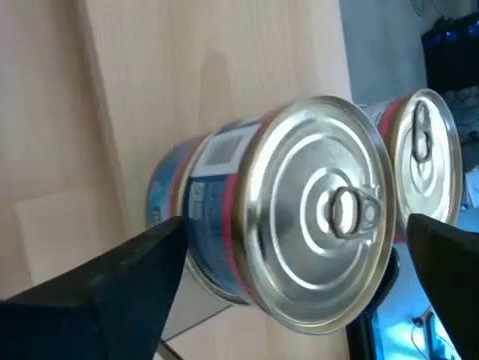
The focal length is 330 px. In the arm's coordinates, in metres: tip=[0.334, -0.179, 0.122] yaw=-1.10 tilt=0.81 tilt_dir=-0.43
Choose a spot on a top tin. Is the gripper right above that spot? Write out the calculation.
Top tin: at (286, 204)
Going straight down, the gripper lands at: (292, 236)
Gap right in the picture ≈ -0.004 m
Gap up in the picture ≈ 0.011 m
Picture right, in the arm's axes = (cos(yaw), sin(yaw)) = (cos(-1.10), sin(-1.10)) = (0.454, -0.891)
Picture up, in the arm's axes = (-sin(yaw), cos(yaw)) = (0.891, 0.454)
Move = gap right * picture right + gap up * picture up = -0.004 * (0.454, -0.891) + 0.011 * (0.891, 0.454) = (0.008, 0.009) m
Target = tip + move = (0.334, -0.179) + (0.008, 0.009) = (0.342, -0.170) m
Distance to move = sqrt(0.008^2 + 0.009^2) = 0.012 m
Lined up (within 0.02 m)? 0.012 < 0.02, so yes
